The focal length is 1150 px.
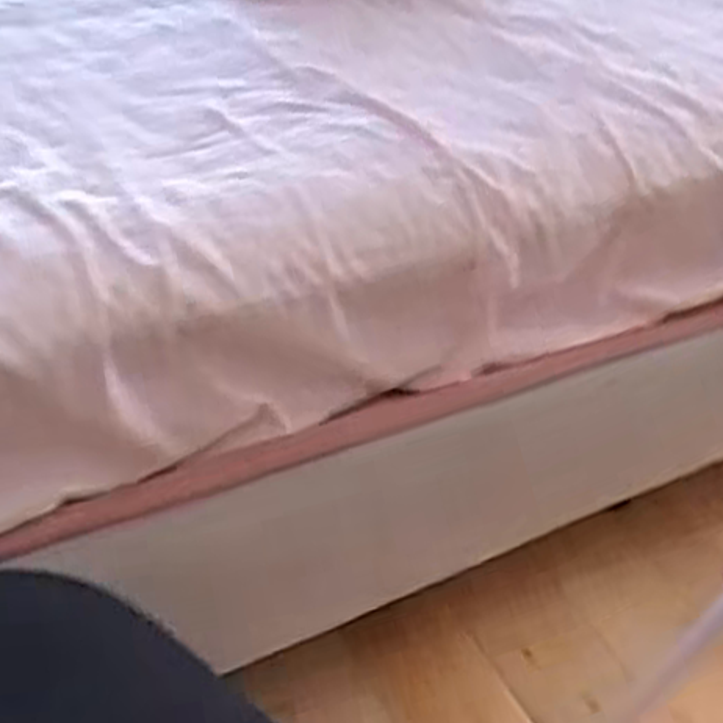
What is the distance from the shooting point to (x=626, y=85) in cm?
103.5

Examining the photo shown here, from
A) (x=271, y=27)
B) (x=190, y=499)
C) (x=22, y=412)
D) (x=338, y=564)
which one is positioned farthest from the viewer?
(x=271, y=27)

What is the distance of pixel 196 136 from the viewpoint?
0.84 m

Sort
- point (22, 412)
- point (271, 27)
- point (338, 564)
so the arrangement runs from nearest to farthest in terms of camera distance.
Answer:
point (22, 412) < point (338, 564) < point (271, 27)

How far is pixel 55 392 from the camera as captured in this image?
2.294 feet

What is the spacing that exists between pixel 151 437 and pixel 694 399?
54.9 cm

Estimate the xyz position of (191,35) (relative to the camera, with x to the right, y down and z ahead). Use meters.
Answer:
(-0.145, -0.278, 0.970)

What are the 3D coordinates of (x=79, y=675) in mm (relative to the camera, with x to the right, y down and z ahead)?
(-143, 159, 581)

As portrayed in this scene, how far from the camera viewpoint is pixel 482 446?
0.91 meters

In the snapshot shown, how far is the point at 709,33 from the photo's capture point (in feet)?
3.83

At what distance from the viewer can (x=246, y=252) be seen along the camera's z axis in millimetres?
769

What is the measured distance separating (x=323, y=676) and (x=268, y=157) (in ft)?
1.42

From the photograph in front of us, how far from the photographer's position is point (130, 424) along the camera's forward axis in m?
0.75

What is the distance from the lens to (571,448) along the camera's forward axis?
39.33 inches

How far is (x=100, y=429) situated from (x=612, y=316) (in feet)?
1.50

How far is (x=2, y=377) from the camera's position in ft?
2.20

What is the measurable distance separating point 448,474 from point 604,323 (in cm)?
19.3

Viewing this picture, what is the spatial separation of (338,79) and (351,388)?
28.0 centimetres

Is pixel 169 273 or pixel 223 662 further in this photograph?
pixel 223 662

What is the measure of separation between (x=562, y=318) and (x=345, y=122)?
0.783 feet

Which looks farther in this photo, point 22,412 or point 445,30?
point 445,30

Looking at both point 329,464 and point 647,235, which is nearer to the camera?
point 329,464

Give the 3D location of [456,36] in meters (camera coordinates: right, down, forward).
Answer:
(0.090, -0.307, 1.082)
